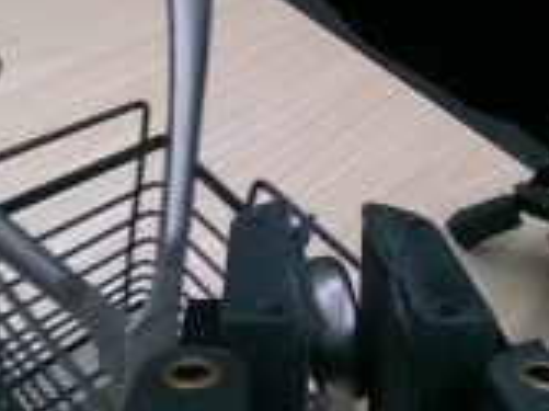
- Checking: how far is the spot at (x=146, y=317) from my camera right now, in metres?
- 0.231 m
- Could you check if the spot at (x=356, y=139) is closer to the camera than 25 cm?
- No
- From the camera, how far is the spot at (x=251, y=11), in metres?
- 0.549 m
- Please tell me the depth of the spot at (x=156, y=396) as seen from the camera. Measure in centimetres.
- 6.6 cm
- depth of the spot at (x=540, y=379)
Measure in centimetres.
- 7.0 cm
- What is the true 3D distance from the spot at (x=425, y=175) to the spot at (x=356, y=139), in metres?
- 0.051 m
